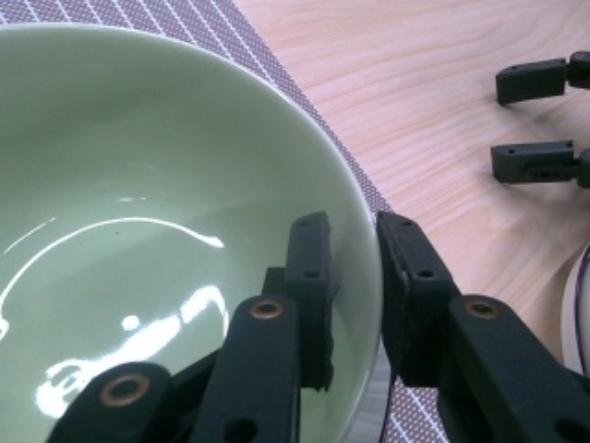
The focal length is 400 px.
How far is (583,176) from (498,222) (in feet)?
0.150

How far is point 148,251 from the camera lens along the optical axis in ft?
0.508

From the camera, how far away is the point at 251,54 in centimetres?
22.1

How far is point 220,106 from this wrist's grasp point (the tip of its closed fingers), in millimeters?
63

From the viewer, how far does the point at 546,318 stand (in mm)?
192

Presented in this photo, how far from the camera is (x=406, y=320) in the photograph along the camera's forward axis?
0.074 m

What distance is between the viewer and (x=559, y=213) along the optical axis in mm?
231

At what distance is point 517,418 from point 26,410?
12.3 centimetres

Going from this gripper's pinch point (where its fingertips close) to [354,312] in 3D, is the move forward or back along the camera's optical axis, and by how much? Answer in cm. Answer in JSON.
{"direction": "back", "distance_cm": 2.5}

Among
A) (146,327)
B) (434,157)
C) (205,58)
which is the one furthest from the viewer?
(434,157)

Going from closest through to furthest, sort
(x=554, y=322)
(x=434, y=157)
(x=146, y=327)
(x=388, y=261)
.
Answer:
(x=388, y=261), (x=146, y=327), (x=554, y=322), (x=434, y=157)

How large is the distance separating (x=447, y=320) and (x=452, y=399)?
0.013 meters

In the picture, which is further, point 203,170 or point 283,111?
point 203,170

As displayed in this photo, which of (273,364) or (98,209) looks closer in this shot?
(273,364)

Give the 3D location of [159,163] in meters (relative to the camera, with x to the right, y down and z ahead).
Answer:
(-0.052, -0.022, 0.155)

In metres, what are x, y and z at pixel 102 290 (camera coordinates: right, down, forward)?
(-0.066, 0.024, 0.139)

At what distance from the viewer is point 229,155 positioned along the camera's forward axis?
148mm

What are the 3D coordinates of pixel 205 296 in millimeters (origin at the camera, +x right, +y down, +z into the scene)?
(-34, 28, 154)

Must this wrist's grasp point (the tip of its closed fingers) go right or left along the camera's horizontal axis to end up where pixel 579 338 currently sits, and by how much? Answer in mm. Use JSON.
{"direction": "right", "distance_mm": 96}

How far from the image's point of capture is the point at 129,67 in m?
0.117

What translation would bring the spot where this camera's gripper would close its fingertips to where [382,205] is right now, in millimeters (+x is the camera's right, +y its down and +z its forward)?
(28, -14, 85)

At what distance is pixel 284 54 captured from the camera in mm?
228

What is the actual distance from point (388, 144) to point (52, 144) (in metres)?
0.157

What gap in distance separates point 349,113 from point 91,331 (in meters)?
0.162

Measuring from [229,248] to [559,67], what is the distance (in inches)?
8.96

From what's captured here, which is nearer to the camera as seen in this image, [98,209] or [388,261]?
[388,261]

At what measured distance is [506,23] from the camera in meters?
0.322
